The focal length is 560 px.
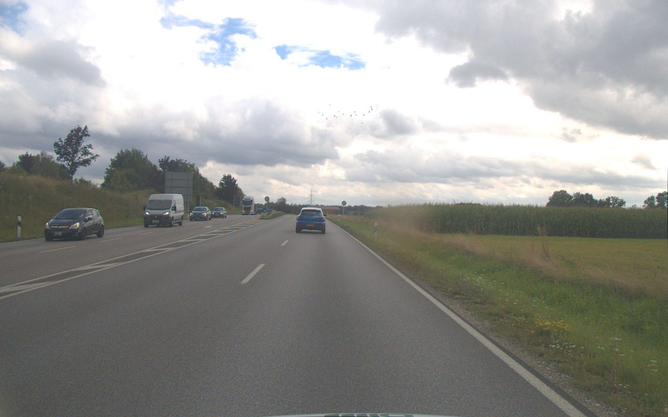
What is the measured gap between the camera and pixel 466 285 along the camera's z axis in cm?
1160

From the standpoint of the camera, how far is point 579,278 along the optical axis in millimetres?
12451

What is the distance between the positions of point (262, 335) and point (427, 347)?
2.00 metres

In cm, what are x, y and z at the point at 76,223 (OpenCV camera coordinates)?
(-1220, 82, 2601)

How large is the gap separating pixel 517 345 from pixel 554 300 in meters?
5.04

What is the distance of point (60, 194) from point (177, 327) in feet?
143

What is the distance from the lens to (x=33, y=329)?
7225mm

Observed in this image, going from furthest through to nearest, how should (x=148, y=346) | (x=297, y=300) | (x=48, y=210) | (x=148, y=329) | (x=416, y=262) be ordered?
(x=48, y=210) > (x=416, y=262) > (x=297, y=300) > (x=148, y=329) > (x=148, y=346)

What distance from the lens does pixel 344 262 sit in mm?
16733

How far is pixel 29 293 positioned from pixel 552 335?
28.8ft

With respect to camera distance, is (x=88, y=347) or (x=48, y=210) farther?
(x=48, y=210)

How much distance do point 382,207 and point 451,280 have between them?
53052 millimetres

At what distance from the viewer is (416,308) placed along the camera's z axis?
898cm

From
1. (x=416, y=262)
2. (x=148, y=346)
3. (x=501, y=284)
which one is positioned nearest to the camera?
(x=148, y=346)

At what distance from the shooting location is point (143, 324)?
7.43 metres

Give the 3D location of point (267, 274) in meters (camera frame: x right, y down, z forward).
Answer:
(-1.68, 1.55, 13.16)

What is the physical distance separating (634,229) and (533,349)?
46.3 metres

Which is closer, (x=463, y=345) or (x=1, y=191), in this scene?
(x=463, y=345)

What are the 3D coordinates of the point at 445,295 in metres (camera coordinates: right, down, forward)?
(2.01, 1.63, 10.66)

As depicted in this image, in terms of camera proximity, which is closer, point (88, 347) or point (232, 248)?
point (88, 347)

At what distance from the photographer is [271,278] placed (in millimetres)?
12315

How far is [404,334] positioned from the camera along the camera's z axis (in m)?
7.01

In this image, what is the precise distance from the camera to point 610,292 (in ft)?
35.3
